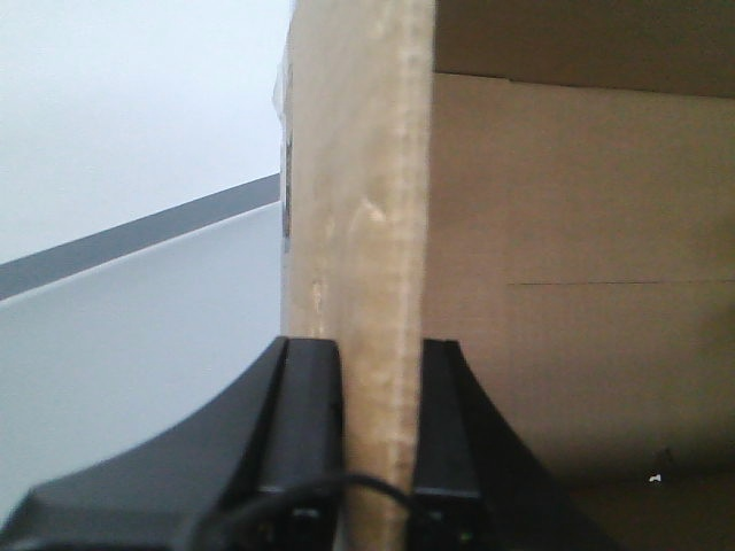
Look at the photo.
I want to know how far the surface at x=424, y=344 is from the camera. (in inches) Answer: ~4.1 in
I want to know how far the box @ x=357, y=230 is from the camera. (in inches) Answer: ~3.6 in
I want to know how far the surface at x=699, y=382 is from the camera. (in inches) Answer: ~14.8 in
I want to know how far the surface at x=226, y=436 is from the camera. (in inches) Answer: ~3.0 in
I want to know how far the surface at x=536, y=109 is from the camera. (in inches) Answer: ~14.0 in
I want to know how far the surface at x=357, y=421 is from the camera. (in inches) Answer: ~3.4 in
